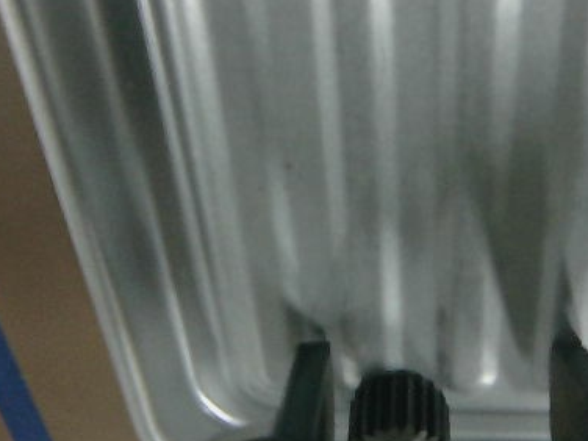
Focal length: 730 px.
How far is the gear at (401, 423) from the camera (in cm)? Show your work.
Physical span ≈ 2.1 cm
Edges: (349, 423), (448, 423)
Apparent span = 448 − 349 = 99 px
Distance = focal length × physical span / apparent span = 730 × 2.1 / 99 = 15.5 cm
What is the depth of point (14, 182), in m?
0.139
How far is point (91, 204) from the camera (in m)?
0.127
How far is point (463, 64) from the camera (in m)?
0.121
